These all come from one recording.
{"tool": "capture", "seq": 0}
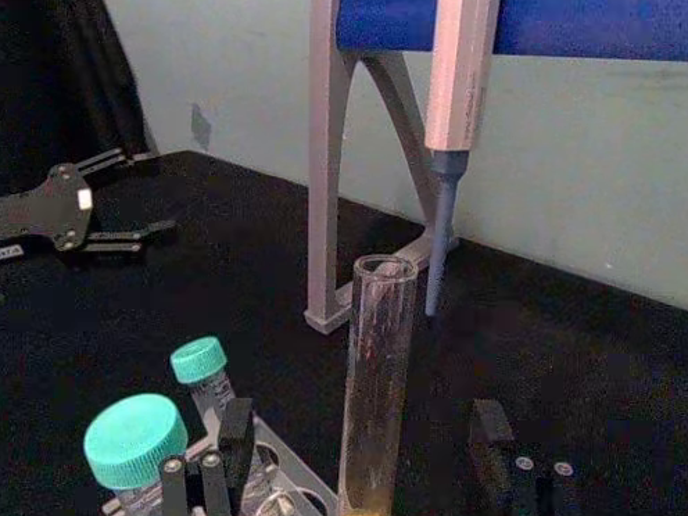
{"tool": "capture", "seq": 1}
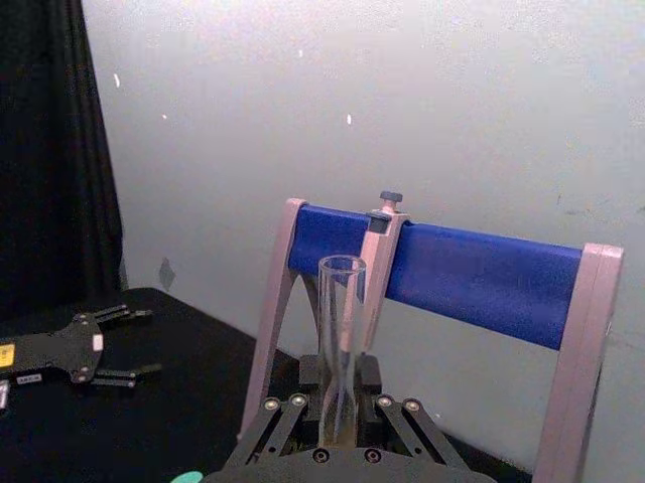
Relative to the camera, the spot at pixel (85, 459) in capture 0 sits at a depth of 14 inches.
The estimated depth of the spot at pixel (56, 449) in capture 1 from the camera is 17 inches.
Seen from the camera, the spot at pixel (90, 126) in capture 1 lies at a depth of 35 inches.
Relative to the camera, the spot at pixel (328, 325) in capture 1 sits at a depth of 5 inches.
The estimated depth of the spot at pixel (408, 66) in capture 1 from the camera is 17 inches.
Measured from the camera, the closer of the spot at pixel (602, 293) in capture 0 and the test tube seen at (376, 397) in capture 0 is the test tube seen at (376, 397) in capture 0.
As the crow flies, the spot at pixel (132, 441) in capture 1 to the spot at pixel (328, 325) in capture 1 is 17 inches.
